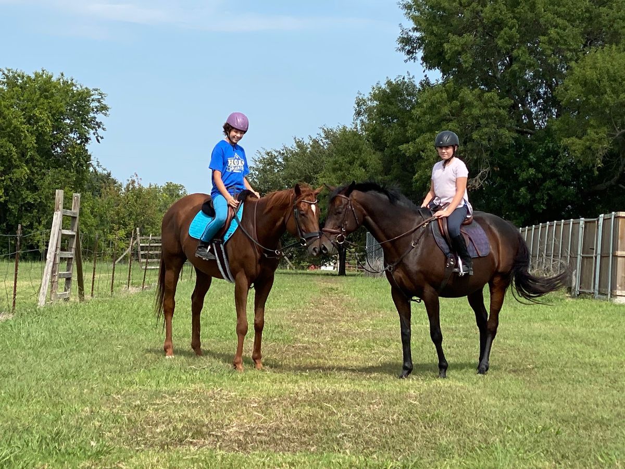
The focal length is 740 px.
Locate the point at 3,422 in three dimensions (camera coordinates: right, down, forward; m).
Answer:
(-2.39, 1.45, 5.76)

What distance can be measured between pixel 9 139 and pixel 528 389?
5418cm

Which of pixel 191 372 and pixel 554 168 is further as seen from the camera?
pixel 554 168

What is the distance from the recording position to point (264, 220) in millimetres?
9203

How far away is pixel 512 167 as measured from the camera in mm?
40406

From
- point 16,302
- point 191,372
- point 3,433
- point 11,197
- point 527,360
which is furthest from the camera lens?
point 11,197

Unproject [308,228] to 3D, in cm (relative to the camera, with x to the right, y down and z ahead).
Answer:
(-4, -7, 844)

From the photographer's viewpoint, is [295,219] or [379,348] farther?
[379,348]

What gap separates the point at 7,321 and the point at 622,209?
35.1 meters

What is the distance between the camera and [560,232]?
2684 cm

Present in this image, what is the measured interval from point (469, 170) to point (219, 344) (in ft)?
104

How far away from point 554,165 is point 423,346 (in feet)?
100.0

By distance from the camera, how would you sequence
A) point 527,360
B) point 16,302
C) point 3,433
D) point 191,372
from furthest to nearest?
point 16,302 > point 527,360 > point 191,372 > point 3,433

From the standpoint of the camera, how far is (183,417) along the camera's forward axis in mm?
6141

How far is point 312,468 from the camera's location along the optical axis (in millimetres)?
4762

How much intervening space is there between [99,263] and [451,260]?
39.7 metres

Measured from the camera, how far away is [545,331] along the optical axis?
13.5 metres

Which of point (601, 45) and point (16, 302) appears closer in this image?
point (16, 302)

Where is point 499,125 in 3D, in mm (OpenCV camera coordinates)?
(9805, -5730, 39062)

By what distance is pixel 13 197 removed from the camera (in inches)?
2196

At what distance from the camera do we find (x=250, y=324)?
46.5ft

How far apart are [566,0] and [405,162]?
13.2 m

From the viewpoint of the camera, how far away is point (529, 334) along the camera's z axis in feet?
42.9
